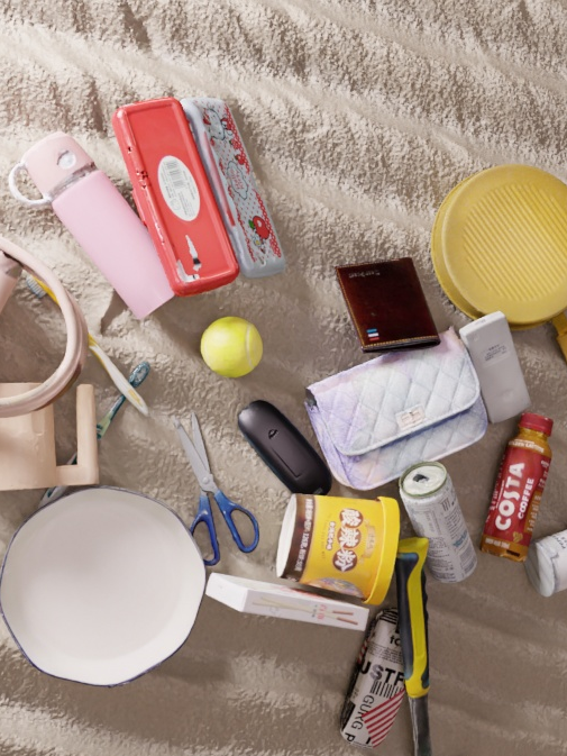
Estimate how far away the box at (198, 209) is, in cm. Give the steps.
Edges: (155, 98), (224, 286)
True size ≈ 20.9 cm
Size in pixels = sqrt((224 - 155)^2 + (286 - 98)^2) = 200 px
Focal length ≈ 1030 px
Depth = focal length * true size / size in pixels = 1030 * 20.9 / 200 = 107.6 cm
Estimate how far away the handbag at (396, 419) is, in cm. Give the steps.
Edges: (317, 443), (478, 380)
True size ≈ 19.6 cm
Size in pixels = sqrt((478 - 317)^2 + (443 - 380)^2) = 173 px
Depth = focal length * true size / size in pixels = 1030 * 19.6 / 173 = 116.7 cm
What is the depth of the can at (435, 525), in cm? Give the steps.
Edges: (416, 464), (460, 582)
True size ≈ 14.2 cm
Size in pixels = sqrt((460 - 416)^2 + (582 - 464)^2) = 126 px
Depth = focal length * true size / size in pixels = 1030 * 14.2 / 126 = 116.1 cm
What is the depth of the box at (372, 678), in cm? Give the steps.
Edges: (396, 609), (356, 746)
True size ≈ 16.3 cm
Size in pixels = sqrt((396 - 356)^2 + (746 - 609)^2) = 143 px
Depth = focal length * true size / size in pixels = 1030 * 16.3 / 143 = 117.4 cm
